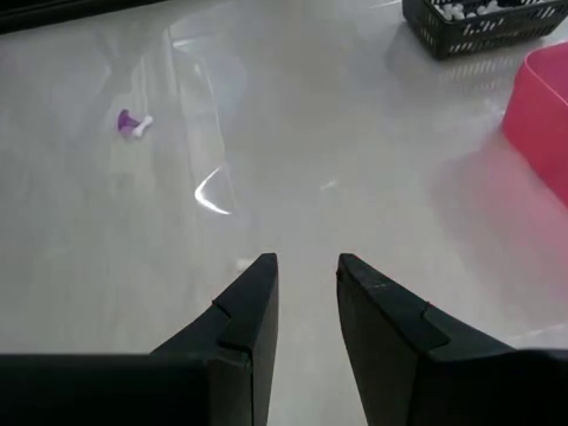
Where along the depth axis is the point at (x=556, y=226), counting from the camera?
approximately 289 millimeters
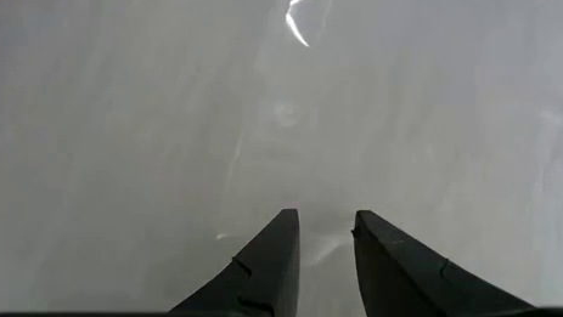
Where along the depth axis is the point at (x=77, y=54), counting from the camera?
approximately 130 millimeters
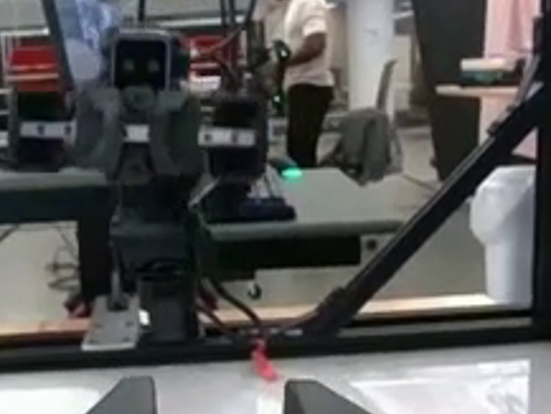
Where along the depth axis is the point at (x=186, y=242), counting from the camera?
approximately 733 millimeters
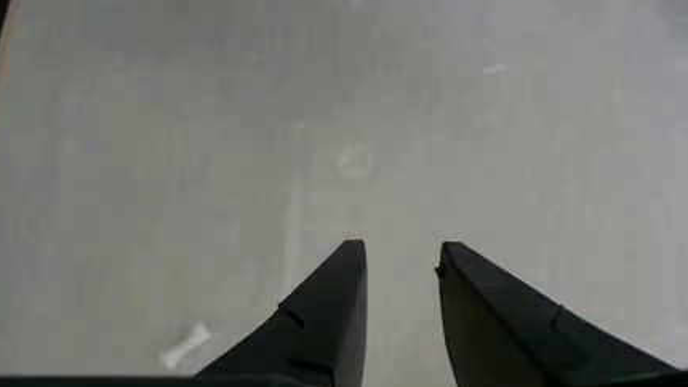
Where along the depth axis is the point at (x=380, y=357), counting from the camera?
approximately 246 millimeters
